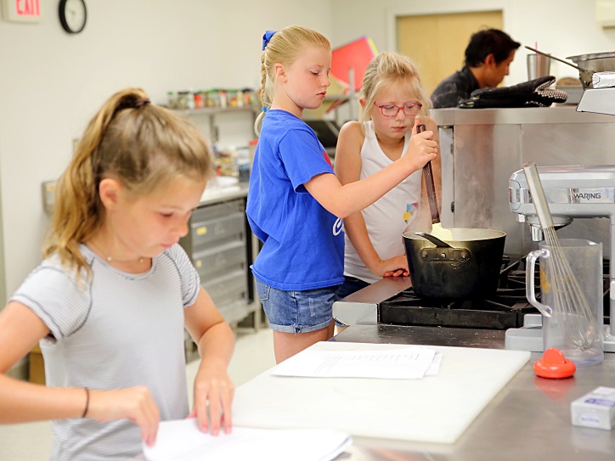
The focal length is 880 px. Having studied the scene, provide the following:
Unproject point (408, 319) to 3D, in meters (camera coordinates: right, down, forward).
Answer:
(0.21, 0.19, 1.84)

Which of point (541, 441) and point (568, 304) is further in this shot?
point (568, 304)

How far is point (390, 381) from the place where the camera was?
146cm

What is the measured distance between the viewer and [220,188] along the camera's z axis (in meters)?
5.05

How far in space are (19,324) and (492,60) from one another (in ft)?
13.6

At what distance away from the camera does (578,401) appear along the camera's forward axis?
49.4 inches

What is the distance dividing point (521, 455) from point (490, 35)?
13.4 feet

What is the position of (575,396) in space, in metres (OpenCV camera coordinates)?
(0.42, 0.26, 1.38)

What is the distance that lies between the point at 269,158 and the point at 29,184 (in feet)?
8.31

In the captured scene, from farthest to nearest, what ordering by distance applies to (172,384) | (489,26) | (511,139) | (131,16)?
1. (489,26)
2. (131,16)
3. (511,139)
4. (172,384)

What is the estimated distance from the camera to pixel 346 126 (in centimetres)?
244

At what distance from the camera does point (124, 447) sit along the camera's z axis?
1299 millimetres

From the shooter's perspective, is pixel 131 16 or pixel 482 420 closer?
pixel 482 420

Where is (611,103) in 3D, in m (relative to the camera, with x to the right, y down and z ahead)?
(0.64, -0.27, 1.86)

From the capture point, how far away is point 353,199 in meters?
2.02

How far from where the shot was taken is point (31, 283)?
4.01 feet

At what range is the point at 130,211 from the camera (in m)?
1.28

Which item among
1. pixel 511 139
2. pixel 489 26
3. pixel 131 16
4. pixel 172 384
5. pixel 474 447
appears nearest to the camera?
pixel 474 447

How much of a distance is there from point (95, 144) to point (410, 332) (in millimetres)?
800

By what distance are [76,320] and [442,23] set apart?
7.07 m

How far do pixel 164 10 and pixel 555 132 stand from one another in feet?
11.8

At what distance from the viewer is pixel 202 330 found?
5.05 feet

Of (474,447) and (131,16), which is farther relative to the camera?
(131,16)
